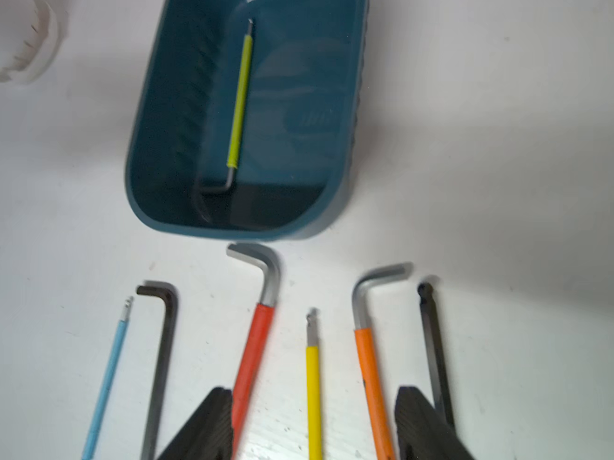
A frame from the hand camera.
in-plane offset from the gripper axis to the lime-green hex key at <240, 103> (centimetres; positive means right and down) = (-6.4, -5.3)
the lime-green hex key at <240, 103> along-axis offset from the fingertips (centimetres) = 23.0
